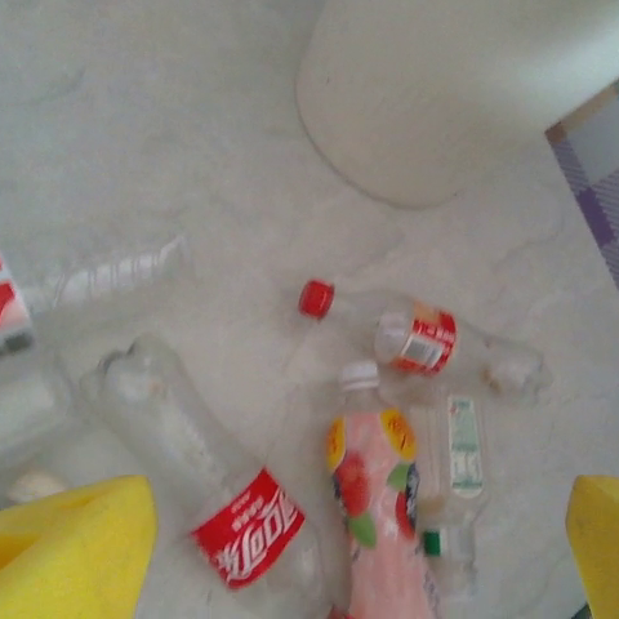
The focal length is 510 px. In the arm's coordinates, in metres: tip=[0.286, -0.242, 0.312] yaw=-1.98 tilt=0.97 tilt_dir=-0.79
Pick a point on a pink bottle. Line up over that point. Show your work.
Pink bottle: pixel (372, 444)
Where the gripper would land: (144, 528)
Error right in the image: about 0.133 m
Error up in the image: about 0.055 m
Image right, in the arm's axes = (cos(yaw), sin(yaw)) = (cos(-1.98), sin(-1.98)) = (-0.398, -0.917)
Image up, in the arm's axes = (-sin(yaw), cos(yaw)) = (0.917, -0.398)
Move = error right * image right + error up * image up = 0.133 * (-0.398, -0.917) + 0.055 * (0.917, -0.398) = (-0.002, -0.144) m
New position = tip + move = (0.286, -0.242) + (-0.002, -0.144) = (0.284, -0.386) m
Length of the move = sqrt((-0.002)^2 + (-0.144)^2) = 0.144 m
Already lined up (within 0.02 m)? 0.144 >= 0.02, so no
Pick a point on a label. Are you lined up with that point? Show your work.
Label: pixel (243, 540)
Where the gripper would land: (144, 528)
Error right in the image: about 0.048 m
Error up in the image: about -0.008 m
Image right, in the arm's axes = (cos(yaw), sin(yaw)) = (cos(-1.98), sin(-1.98)) = (-0.398, -0.917)
Image up, in the arm's axes = (-sin(yaw), cos(yaw)) = (0.917, -0.398)
Move = error right * image right + error up * image up = 0.048 * (-0.398, -0.917) + (-0.008) * (0.917, -0.398) = (-0.026, -0.041) m
New position = tip + move = (0.286, -0.242) + (-0.026, -0.041) = (0.260, -0.283) m
Length of the move = sqrt((-0.026)^2 + (-0.041)^2) = 0.049 m
Lined up (within 0.02 m)? 0.049 >= 0.02, so no
